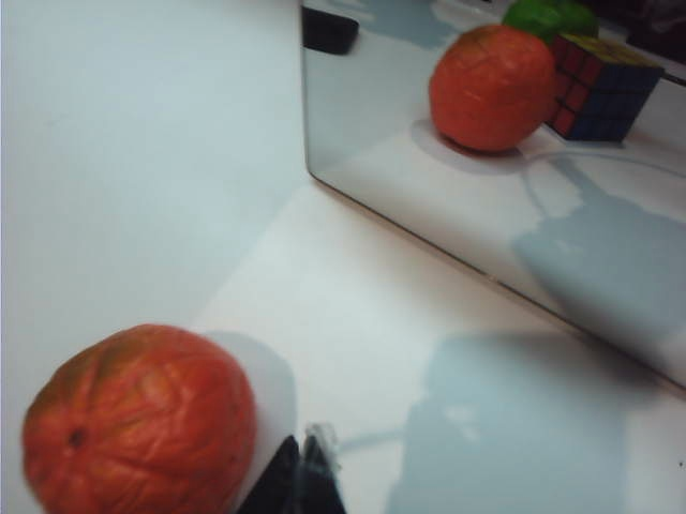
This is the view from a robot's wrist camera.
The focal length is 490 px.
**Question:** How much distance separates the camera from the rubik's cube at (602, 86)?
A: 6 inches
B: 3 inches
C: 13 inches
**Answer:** C

